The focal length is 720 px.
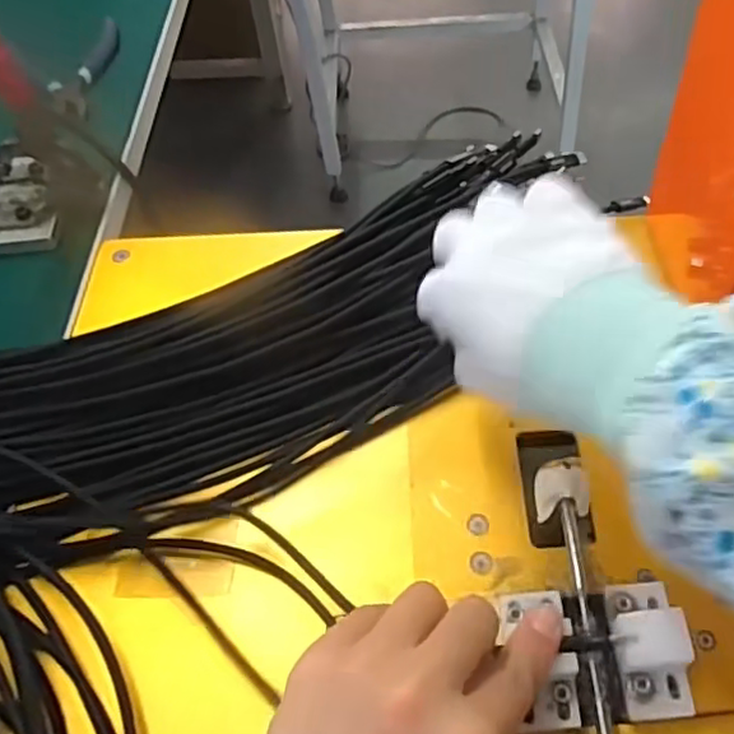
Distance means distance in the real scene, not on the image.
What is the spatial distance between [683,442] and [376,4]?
2407 millimetres

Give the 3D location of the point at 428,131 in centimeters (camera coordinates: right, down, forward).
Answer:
(15.9, -58.4, 173.7)

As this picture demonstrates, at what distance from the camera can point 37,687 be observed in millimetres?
310

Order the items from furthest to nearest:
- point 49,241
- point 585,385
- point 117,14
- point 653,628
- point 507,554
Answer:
point 117,14, point 49,241, point 507,554, point 653,628, point 585,385

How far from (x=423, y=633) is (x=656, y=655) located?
0.318 feet

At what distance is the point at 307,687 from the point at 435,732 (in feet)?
0.145

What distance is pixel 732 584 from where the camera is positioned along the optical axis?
0.199 m

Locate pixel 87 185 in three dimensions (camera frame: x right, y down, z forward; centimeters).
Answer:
(-16.9, -11.4, 46.7)

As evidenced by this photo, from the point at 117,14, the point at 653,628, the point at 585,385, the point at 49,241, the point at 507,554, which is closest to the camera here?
the point at 585,385

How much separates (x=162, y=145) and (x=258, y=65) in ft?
0.951

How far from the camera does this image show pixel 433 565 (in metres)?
0.326

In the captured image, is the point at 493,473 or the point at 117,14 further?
the point at 117,14

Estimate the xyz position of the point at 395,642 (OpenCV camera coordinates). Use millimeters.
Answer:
(11, 89, 242)

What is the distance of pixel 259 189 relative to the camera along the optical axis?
185.5 centimetres

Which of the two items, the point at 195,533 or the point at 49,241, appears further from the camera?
the point at 49,241

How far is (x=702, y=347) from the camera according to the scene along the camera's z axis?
203 millimetres

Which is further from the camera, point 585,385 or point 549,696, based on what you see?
point 549,696

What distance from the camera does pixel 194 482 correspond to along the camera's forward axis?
0.362 m

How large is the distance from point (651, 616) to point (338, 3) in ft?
7.931

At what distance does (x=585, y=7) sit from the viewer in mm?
1162

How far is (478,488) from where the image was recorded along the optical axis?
0.345m

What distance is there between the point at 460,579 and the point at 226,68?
5.203 feet

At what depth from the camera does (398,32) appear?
1.607 m
